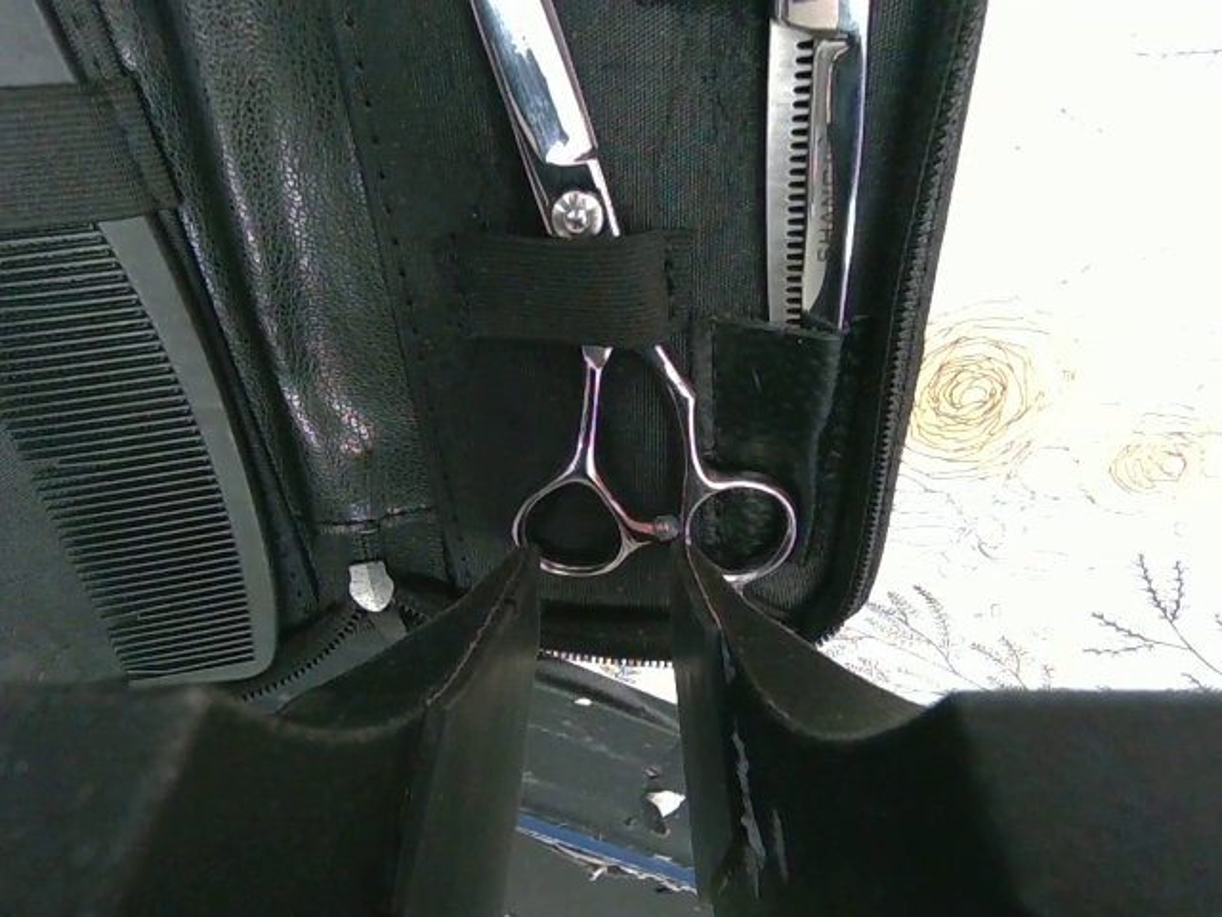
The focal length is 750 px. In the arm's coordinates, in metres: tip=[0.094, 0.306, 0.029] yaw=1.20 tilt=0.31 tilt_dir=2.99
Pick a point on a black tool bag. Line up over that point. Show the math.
Black tool bag: pixel (302, 161)
Where the gripper would land: (607, 541)
Gap right in the image ≈ -0.047 m
Gap up in the image ≈ 0.074 m
Image right, in the arm's axes = (cos(yaw), sin(yaw)) = (cos(1.20), sin(1.20)) = (0.362, 0.932)
Image up, in the arm's axes = (-sin(yaw), cos(yaw)) = (-0.932, 0.362)
Move = gap right × image right + gap up × image up = -0.047 × (0.362, 0.932) + 0.074 × (-0.932, 0.362) = (-0.086, -0.017) m
Goal = tip + move = (0.094, 0.306) + (-0.086, -0.017) = (0.008, 0.289) m
Length of the move = √((-0.086)² + (-0.017)²) = 0.088 m
Lined up already (within 0.02 m)? 0.088 ≥ 0.02, so no
